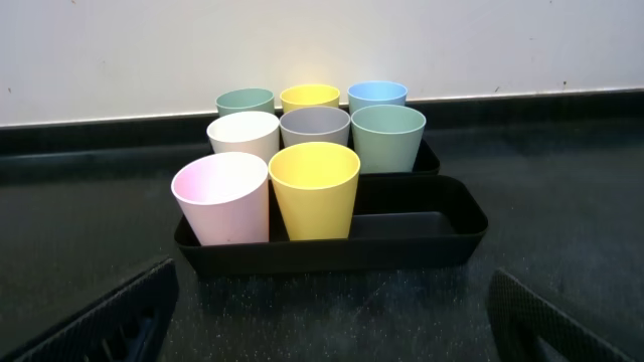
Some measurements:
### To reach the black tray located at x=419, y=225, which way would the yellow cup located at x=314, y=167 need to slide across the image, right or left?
right

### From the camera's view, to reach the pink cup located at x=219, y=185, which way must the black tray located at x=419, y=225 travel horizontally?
left

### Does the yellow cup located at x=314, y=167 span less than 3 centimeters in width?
no

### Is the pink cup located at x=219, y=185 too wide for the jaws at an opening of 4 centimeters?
yes

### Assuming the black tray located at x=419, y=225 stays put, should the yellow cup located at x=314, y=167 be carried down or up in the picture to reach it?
down

